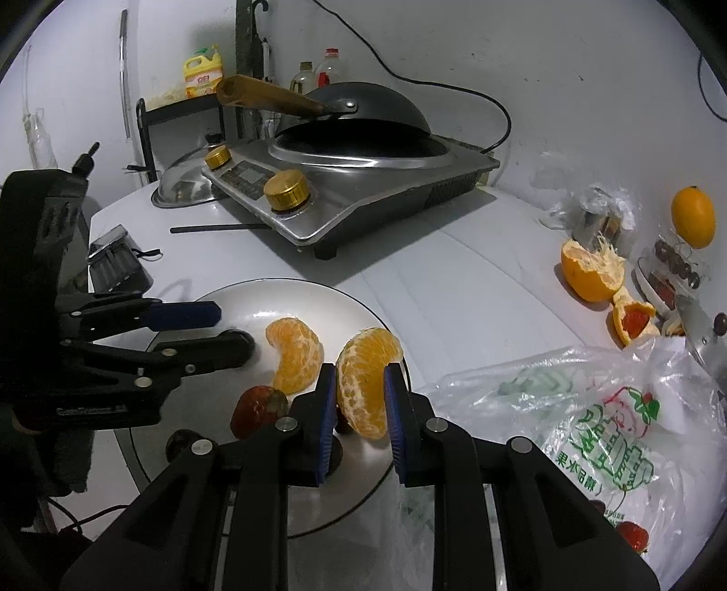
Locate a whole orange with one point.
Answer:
(693, 218)

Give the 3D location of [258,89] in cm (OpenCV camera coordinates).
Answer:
(-8.9, -18.4, 18.6)

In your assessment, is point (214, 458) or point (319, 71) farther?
point (319, 71)

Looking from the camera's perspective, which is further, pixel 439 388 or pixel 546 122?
pixel 546 122

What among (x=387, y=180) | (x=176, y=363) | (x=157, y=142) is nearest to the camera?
(x=176, y=363)

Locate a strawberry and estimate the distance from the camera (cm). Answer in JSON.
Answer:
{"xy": [259, 409], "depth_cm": 13.3}

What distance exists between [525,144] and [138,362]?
632mm

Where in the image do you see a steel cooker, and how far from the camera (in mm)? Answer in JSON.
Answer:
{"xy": [341, 182], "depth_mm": 260}

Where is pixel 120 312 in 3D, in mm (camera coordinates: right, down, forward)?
(-155, 10, 132)

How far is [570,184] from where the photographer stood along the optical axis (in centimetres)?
39.6

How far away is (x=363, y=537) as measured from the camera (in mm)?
112

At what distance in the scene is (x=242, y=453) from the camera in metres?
0.069

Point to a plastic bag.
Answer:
(591, 409)

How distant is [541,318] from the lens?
9.56 inches

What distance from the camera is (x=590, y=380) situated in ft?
0.392

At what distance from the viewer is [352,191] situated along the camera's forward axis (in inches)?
9.53

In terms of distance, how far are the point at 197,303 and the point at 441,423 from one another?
0.558 feet

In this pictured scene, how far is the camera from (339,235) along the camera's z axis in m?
0.278

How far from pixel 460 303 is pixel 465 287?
0.028m

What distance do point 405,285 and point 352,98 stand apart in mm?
312

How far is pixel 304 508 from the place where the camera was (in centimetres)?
11.0
